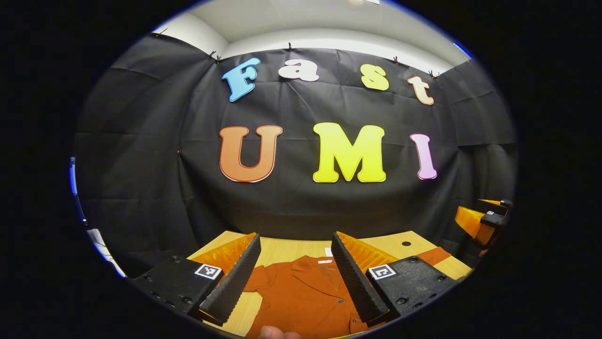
The Euclidean distance from point (268, 279) to the wooden table at (287, 249) measures 24 cm.
The image puts point (271, 265) at a depth of 43 cm.
Point (343, 70) sits 67 cm from the camera.
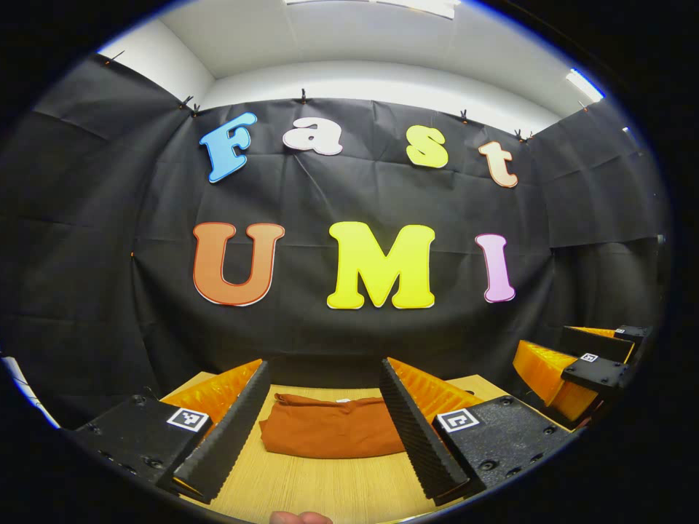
The Euclidean distance from point (330, 224) to point (151, 377) measures 55 cm.
The image puts point (330, 224) at a depth of 38 cm.
Point (348, 246) sits 38 cm from the camera.
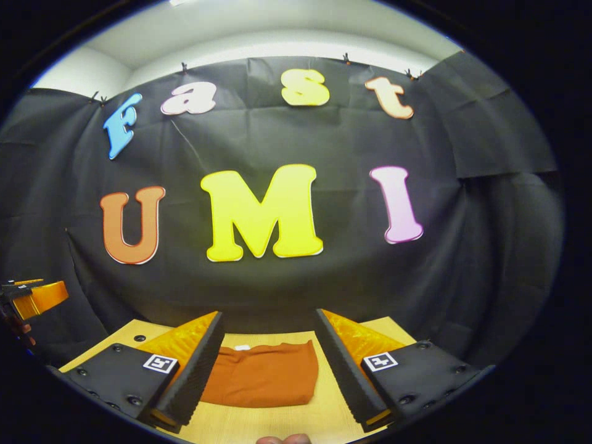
The Euclidean distance from the folded garment at (262, 375) to point (325, 253) measures 46 cm.
The image puts the folded garment at (262, 375) at a depth of 37 cm.
Point (325, 253) sits 61 cm from the camera.
